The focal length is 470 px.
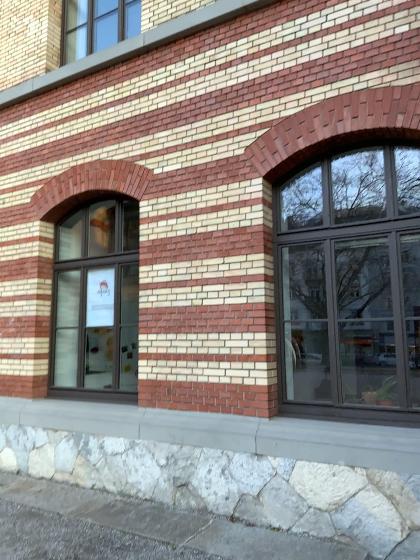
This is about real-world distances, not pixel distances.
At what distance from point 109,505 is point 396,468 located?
2.61 meters

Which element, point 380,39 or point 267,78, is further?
point 267,78

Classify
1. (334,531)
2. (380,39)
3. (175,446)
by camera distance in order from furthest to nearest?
(175,446), (380,39), (334,531)

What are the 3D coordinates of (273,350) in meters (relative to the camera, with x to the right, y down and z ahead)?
(0.61, 0.73, 4.46)

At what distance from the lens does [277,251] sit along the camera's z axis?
15.2 feet

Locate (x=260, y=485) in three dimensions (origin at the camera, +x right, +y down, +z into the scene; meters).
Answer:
(0.46, 1.90, 4.20)

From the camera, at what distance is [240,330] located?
4.59m

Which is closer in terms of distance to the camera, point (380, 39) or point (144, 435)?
point (380, 39)

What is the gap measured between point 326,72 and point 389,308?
231 centimetres

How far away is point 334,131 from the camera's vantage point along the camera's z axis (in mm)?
4375

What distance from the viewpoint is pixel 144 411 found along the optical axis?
16.3 ft

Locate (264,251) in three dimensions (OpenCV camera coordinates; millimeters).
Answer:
(543, -218, 4562)

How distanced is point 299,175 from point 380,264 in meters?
1.21

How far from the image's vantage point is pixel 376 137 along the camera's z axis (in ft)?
14.1

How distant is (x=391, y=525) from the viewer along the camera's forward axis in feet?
11.9

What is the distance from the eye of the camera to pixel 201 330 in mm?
4824

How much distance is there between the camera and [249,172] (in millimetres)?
4750

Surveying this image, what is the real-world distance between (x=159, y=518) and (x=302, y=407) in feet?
5.37

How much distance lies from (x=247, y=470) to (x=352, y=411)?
1.09 m

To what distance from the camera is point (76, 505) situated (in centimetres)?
440

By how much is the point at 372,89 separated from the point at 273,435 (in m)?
3.24

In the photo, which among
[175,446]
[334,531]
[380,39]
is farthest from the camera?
[175,446]

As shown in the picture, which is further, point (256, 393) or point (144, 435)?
point (144, 435)
